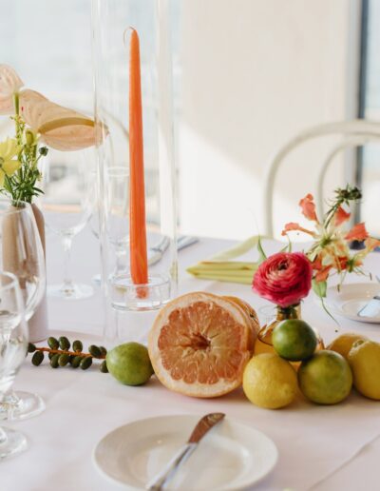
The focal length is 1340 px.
spatial distance the halved grapefruit seen at (x=202, y=343) to the orange taper candle seen at (x=137, y=169) (feet) ... 0.6
foreground pick, the wine glass seen at (x=67, y=209) vs the butter knife seen at (x=184, y=451) ... butter knife
lens-to-green foliage sprig seen at (x=67, y=355) distance (feet) ... 4.2
